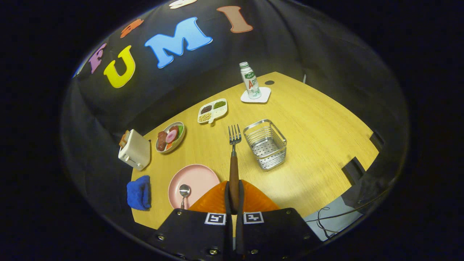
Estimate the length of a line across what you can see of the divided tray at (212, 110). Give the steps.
True size ≈ 15.6 cm
Edge pixels: (197, 118), (227, 105)
Apparent size = √((227 − 197)² + (118 − 105)²) = 33 px
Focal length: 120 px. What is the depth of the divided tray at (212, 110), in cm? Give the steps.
Distance = focal length × true size / apparent size = 120 × 15.6 / 33 = 56.7 cm
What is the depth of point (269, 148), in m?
0.31
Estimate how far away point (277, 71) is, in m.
0.66
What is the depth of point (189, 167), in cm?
33.8
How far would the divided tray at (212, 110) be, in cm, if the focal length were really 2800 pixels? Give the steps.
Distance = focal length × true size / apparent size = 2800 × 15.6 / 33 = 1323.6 cm
